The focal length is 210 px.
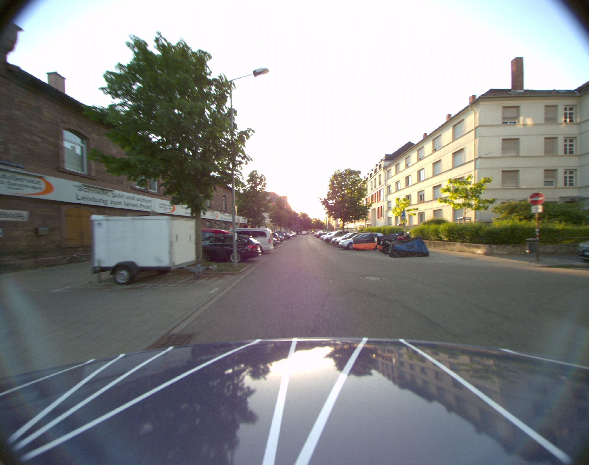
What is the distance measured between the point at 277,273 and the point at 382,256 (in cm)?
809

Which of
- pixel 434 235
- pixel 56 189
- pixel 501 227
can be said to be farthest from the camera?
pixel 434 235

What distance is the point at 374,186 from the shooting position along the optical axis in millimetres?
48175

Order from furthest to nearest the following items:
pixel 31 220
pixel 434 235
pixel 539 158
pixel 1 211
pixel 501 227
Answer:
pixel 539 158 > pixel 434 235 > pixel 501 227 > pixel 31 220 > pixel 1 211

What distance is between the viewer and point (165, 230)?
6.11m

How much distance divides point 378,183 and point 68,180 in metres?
46.2

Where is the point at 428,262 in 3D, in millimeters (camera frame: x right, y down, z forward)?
(6881, 1448, 10723)

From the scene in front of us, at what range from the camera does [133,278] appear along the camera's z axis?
6.04m

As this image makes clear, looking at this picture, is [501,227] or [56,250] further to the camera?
[501,227]

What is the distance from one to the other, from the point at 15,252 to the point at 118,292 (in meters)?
6.11

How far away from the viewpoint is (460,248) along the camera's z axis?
13.3 metres

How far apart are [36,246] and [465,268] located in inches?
716

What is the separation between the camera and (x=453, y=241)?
553 inches

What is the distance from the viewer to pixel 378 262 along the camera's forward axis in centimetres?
1115

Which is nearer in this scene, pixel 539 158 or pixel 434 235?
pixel 434 235

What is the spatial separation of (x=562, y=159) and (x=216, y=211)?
35395 millimetres

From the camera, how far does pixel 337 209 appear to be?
2491 centimetres

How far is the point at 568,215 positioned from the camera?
1366 centimetres

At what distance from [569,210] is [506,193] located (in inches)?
267

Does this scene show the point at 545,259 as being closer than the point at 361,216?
Yes

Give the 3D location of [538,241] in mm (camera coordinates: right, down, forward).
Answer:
(11054, 304, 9424)

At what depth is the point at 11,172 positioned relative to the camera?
7697 millimetres

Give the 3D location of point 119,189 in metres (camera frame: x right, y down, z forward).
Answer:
(-10.47, -2.67, 12.26)
